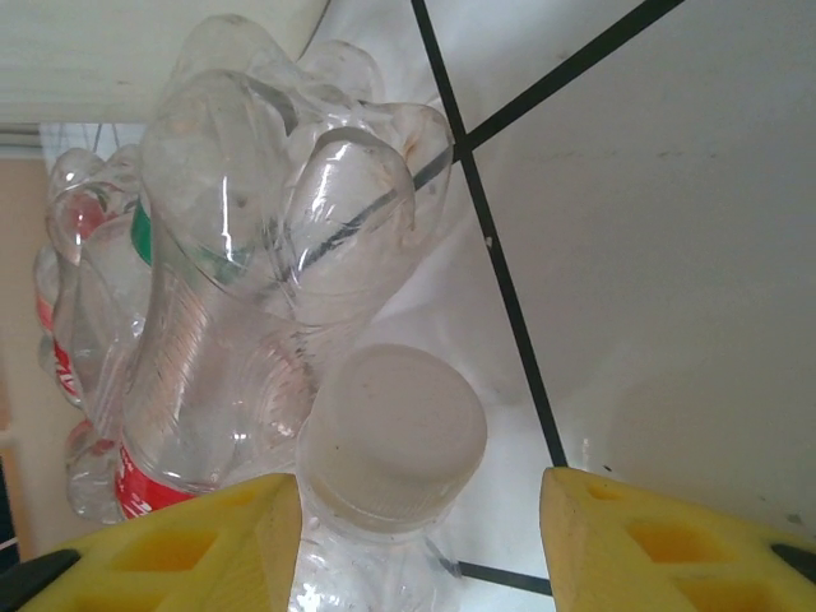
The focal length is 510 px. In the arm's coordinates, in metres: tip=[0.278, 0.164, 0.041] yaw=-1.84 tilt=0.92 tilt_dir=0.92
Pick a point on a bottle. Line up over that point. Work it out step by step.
Bottle: at (361, 500)
Going straight down, the gripper lands at: (524, 449)
Offset right in the image ≈ 0.002 m
Offset up in the image ≈ 0.005 m (as if seen from straight overhead; perspective puts the point's pixel below the landing spot)
Image right, in the arm's axes = (cos(yaw), sin(yaw)) = (cos(-1.84), sin(-1.84)) = (-0.266, -0.964)
Image up, in the arm's axes = (-sin(yaw), cos(yaw)) = (0.964, -0.266)
Move = offset right × image right + offset up × image up = 0.002 × (-0.266, -0.964) + 0.005 × (0.964, -0.266) = (0.004, -0.003) m
Goal = tip + move = (0.278, 0.164) + (0.004, -0.003) = (0.282, 0.161) m
Distance to move = √(0.004² + (-0.003)²) = 0.005 m
Lined up already (within 0.02 m)? 0.005 < 0.02, so yes
